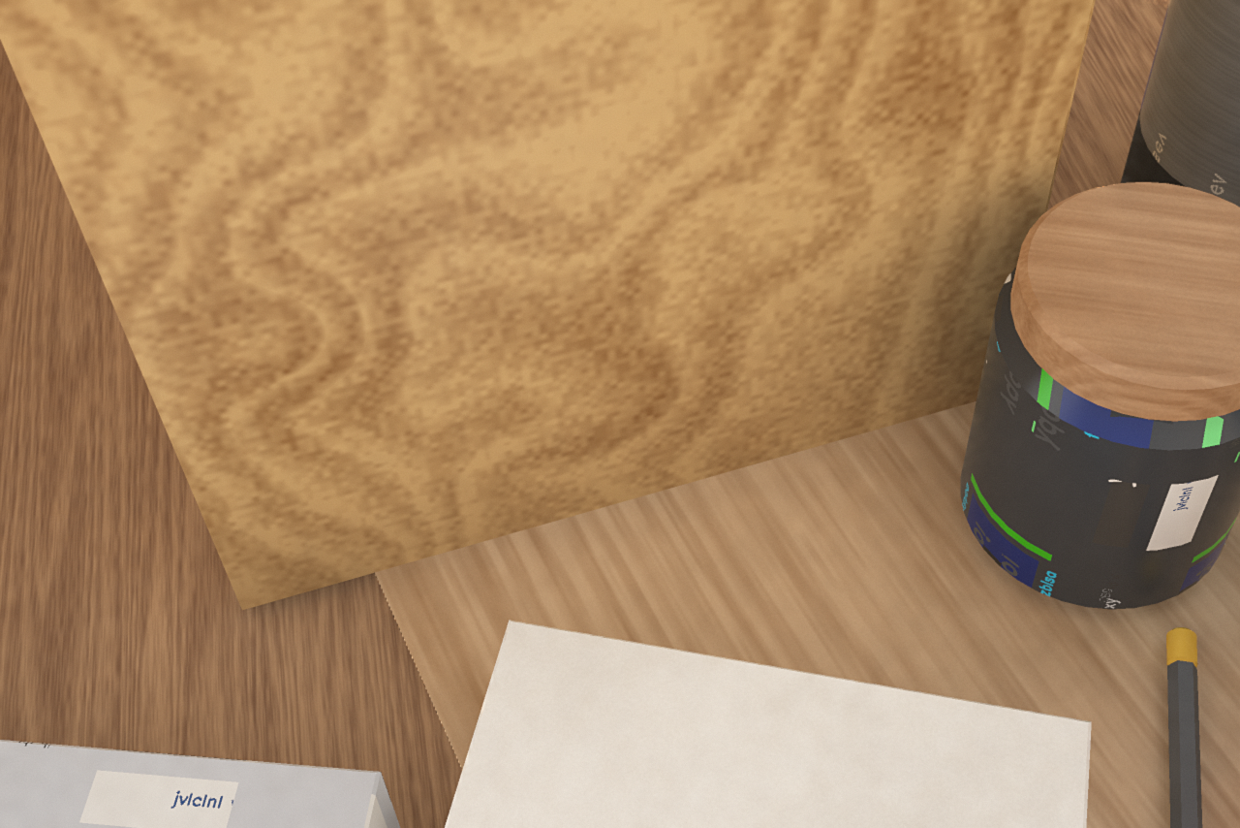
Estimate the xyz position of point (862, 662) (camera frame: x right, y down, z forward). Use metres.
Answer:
(0.063, 0.065, 0.419)

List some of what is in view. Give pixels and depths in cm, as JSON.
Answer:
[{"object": "jar", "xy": [1112, 398], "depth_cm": 36.2}]

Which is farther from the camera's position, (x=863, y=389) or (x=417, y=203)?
(x=863, y=389)

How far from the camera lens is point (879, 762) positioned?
36.4cm

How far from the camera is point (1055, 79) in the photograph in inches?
14.93

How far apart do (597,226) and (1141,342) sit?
0.125m

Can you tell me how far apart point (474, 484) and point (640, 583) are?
53mm

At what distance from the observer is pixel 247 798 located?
361mm

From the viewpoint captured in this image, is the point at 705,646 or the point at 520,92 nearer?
the point at 520,92

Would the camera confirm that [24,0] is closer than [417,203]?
Yes

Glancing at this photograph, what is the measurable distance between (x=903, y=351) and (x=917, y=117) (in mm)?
85

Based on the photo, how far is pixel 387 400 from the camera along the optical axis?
1.284 feet

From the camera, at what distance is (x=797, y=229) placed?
15.38 inches

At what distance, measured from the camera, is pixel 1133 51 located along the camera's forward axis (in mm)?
570

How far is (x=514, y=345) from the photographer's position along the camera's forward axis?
391 millimetres

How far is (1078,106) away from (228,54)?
342mm

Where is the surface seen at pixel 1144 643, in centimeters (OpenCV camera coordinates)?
(13.7, 6.0, 41.9)

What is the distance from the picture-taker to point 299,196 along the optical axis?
33.5 cm
